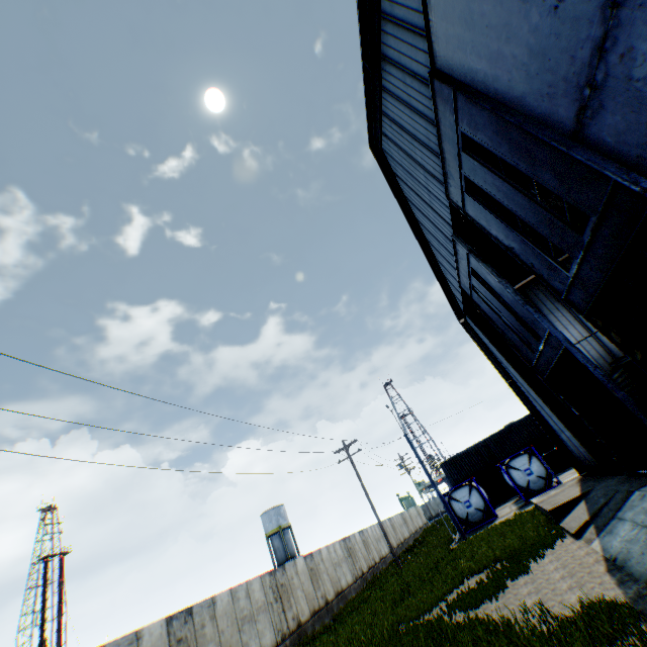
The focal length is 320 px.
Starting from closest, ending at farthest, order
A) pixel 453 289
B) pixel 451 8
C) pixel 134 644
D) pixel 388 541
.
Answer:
pixel 451 8
pixel 134 644
pixel 453 289
pixel 388 541

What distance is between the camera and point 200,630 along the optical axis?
42.2 feet

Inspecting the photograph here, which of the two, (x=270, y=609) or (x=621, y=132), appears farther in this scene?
(x=270, y=609)

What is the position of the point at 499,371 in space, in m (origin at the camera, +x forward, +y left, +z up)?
(21.28, -11.60, -3.16)

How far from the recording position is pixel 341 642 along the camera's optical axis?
482 inches

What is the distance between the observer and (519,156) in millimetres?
7305

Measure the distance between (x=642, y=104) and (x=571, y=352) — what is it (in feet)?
26.6

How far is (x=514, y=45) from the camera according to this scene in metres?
5.89

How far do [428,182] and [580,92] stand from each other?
8.39 metres

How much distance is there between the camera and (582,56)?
16.2ft

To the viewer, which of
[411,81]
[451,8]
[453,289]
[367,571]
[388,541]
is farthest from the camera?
[367,571]

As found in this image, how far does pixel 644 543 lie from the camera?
7602 mm

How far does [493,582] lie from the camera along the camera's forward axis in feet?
34.8

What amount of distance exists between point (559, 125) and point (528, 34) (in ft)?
5.34

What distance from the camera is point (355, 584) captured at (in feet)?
80.0

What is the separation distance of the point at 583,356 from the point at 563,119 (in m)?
7.70

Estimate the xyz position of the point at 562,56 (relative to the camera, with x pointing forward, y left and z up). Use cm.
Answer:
(521, -385, 431)

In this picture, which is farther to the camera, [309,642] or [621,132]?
[309,642]

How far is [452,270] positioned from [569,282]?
976 cm

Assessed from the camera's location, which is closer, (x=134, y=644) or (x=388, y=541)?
(x=134, y=644)

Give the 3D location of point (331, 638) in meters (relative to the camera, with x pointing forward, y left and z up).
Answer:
(13.16, -0.31, -12.81)

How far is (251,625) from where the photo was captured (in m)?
14.9

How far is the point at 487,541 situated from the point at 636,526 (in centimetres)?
919
